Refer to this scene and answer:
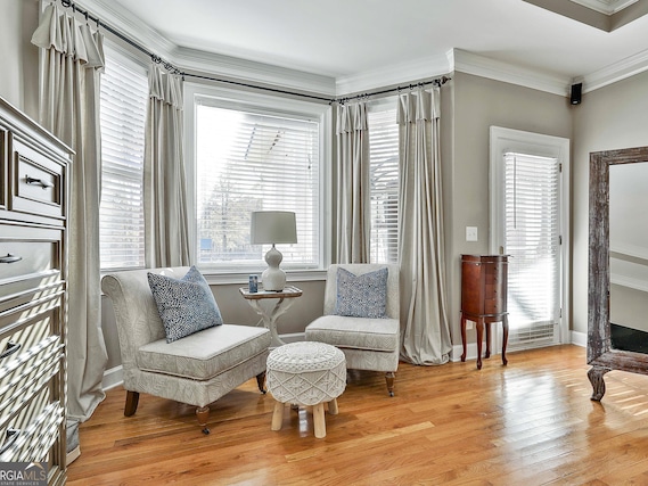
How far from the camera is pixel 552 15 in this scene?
2785 mm

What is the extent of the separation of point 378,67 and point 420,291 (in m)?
2.16

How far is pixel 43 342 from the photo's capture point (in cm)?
136

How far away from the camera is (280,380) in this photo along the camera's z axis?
219 cm

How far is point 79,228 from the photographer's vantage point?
248 centimetres

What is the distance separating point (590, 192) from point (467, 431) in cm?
182

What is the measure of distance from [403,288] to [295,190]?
1.45m

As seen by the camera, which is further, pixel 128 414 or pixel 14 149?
pixel 128 414

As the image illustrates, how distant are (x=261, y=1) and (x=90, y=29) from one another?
114 centimetres

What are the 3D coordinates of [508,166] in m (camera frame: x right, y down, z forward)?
(1.79, -0.74, 3.68)

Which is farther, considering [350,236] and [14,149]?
[350,236]

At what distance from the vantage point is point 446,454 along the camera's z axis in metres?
1.96

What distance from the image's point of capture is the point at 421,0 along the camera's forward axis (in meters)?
2.66

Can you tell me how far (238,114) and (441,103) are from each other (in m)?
1.91

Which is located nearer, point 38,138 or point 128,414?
point 38,138

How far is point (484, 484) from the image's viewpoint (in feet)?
5.60

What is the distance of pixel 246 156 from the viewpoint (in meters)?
3.76

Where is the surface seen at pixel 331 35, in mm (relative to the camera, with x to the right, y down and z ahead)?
(67, -1683, 3138)

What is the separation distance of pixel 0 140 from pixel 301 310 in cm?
303

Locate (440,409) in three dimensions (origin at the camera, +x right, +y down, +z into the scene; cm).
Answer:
(76, 108, 249)

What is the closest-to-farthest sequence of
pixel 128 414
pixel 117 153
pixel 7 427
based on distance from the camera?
1. pixel 7 427
2. pixel 128 414
3. pixel 117 153

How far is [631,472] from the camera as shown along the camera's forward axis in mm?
1774

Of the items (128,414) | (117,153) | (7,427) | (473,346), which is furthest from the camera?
(473,346)
